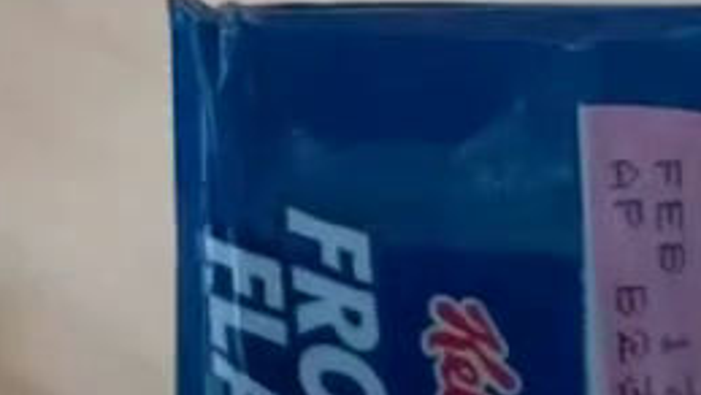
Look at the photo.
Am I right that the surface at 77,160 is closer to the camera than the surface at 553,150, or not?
No.
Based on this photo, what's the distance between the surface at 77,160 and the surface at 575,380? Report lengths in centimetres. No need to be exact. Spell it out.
Seventeen centimetres.
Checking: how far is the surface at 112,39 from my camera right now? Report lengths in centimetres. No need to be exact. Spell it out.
Twenty-one centimetres.
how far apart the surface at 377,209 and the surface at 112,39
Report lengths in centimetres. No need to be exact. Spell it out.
Seventeen centimetres.
